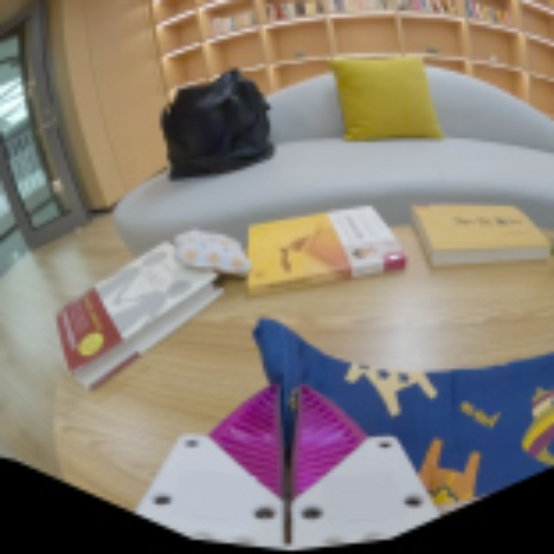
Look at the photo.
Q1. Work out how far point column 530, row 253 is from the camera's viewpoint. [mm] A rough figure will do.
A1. 327

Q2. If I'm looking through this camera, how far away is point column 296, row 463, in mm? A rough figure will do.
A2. 87

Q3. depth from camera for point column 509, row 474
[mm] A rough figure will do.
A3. 138

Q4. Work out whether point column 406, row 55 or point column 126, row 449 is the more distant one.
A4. point column 406, row 55

